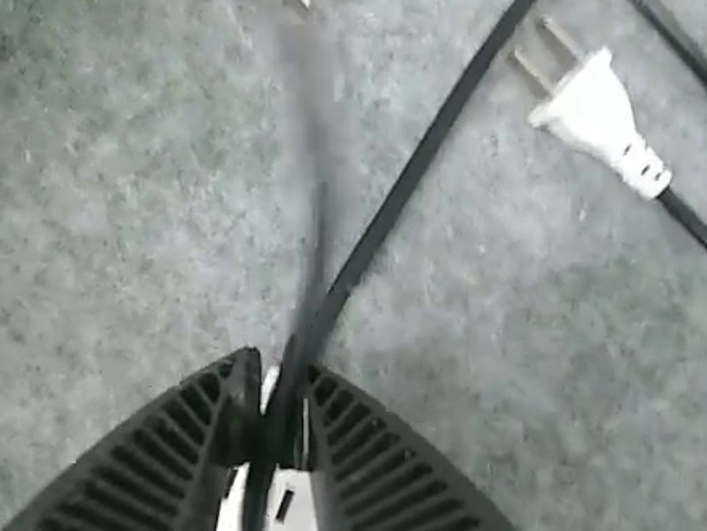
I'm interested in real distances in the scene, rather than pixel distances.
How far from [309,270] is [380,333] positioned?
0.075ft

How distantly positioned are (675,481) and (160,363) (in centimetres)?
12.8

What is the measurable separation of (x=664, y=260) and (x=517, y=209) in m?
0.04

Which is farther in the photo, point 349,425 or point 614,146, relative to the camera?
point 614,146

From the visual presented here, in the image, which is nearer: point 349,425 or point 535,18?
point 349,425

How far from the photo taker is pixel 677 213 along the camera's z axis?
0.20 meters

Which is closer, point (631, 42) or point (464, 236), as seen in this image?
point (464, 236)

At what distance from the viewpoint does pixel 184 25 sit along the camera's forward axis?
18.3 centimetres

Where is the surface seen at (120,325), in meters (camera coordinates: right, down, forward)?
(-0.053, 0.014, 0.165)

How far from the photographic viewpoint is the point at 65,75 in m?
0.17

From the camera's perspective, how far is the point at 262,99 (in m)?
0.18

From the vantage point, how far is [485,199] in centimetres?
18.9

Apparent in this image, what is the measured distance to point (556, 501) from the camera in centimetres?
17.6

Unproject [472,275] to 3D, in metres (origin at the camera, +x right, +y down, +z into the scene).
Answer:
(0.030, 0.002, 0.184)

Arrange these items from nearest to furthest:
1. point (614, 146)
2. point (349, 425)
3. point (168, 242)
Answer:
point (349, 425), point (168, 242), point (614, 146)

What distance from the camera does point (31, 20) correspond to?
0.18m

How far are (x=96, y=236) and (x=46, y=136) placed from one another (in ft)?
0.09

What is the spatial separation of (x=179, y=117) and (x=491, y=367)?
0.10 metres

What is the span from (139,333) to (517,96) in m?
0.12

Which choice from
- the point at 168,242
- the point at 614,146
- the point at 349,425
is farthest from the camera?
the point at 614,146

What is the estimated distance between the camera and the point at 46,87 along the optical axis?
17.3 cm

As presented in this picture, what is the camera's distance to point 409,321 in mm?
178

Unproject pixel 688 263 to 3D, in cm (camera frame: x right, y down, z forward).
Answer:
(8.8, 0.0, 19.6)
